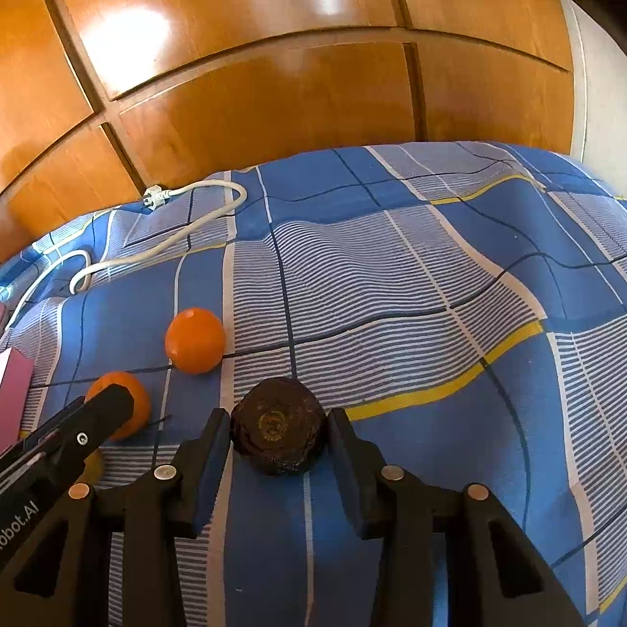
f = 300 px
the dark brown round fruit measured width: 1.4 inches.
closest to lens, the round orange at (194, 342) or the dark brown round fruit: The dark brown round fruit.
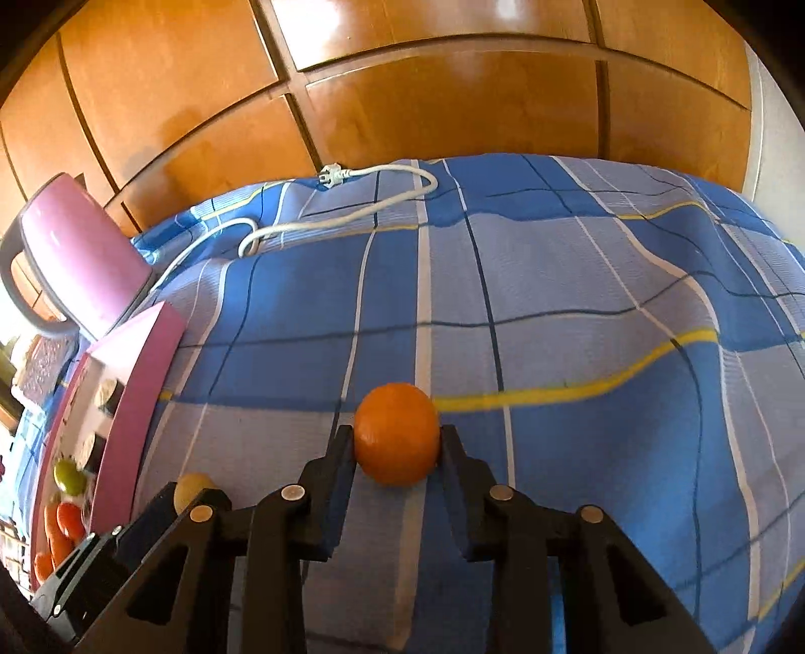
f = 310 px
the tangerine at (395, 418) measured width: 1.2 inches.
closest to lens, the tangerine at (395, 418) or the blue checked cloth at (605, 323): The tangerine.
